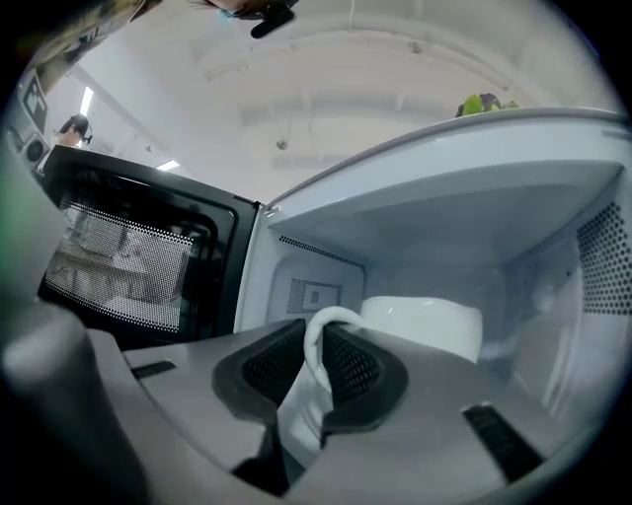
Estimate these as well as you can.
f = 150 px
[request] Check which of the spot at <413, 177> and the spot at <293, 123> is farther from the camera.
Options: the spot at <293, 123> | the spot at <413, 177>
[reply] the spot at <293, 123>
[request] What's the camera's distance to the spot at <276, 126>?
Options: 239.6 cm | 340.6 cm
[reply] 239.6 cm
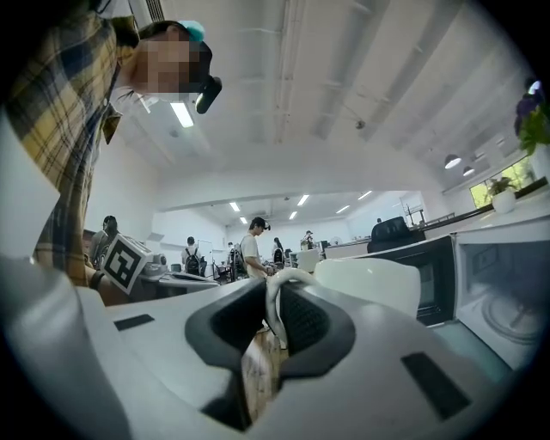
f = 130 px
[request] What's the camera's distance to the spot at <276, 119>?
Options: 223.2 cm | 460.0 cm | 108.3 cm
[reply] 223.2 cm
